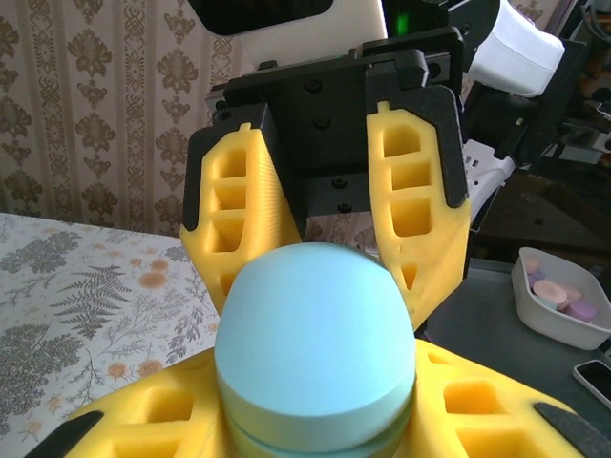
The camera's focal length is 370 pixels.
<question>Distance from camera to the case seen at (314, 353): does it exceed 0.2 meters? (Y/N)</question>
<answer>N</answer>
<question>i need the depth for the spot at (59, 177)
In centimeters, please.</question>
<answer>Somewhere near 71.2 centimeters.</answer>
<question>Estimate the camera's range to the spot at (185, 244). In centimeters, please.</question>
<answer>That's 11.1 centimeters.</answer>
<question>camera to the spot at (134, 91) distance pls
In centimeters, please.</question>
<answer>It's 64.0 centimeters away.</answer>
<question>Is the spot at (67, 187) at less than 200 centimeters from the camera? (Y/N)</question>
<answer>Y</answer>
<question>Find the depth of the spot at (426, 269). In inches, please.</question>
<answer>It's about 3.6 inches away.</answer>
